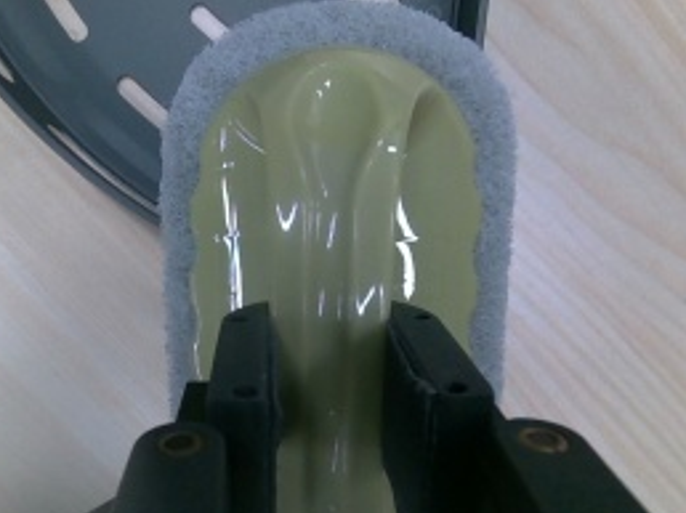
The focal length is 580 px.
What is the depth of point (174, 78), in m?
0.23
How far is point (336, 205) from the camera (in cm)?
9.6
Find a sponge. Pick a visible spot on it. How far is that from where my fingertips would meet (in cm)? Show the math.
Where the fingertips would meet: at (318, 360), depth ≈ 11.2 cm
Sponge: at (307, 43), depth ≈ 10.8 cm
Forward = object depth − fingertip depth = 10.8 − 11.2 = -0.4 cm
Right of the fingertips ≈ -0.2 cm
Down from the fingertips ≈ -6.0 cm
Straight-line distance = √(forward² + right² + down²) = √((-0.4)² + (-0.2)² + (-6.0)²) = 6.0 cm
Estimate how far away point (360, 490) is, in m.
0.10
